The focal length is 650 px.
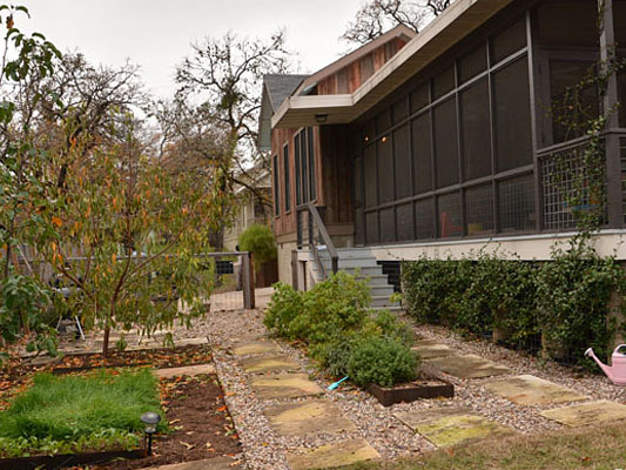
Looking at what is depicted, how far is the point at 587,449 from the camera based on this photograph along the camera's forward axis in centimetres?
372

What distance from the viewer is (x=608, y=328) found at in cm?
551

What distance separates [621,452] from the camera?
141 inches

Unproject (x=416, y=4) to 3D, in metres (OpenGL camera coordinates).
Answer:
(4.24, 9.44, -26.50)

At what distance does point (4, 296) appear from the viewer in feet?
9.02

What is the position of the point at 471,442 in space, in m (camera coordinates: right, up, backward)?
(1.00, -1.31, -4.06)

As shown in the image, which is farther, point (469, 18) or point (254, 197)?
point (254, 197)

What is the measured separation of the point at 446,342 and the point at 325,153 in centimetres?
714

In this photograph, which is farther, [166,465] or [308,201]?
[308,201]

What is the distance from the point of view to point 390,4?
26.6 metres

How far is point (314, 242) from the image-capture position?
12.2m

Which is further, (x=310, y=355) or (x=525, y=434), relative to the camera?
(x=310, y=355)

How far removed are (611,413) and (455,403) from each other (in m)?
1.12

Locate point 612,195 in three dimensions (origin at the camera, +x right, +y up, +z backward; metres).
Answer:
(2.57, 0.34, -5.49)

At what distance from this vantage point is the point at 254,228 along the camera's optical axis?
21.5 meters

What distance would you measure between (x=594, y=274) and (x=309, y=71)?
24.5 metres

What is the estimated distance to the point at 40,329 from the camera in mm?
3005

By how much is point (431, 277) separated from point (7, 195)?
6514 mm

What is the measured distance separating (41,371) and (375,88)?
682cm

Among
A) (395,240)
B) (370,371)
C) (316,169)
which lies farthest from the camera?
(316,169)

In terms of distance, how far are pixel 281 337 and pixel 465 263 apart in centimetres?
270

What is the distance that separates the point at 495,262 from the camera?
280 inches

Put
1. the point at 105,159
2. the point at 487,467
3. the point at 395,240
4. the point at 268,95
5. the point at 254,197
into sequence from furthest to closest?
the point at 254,197 > the point at 268,95 > the point at 395,240 > the point at 105,159 > the point at 487,467
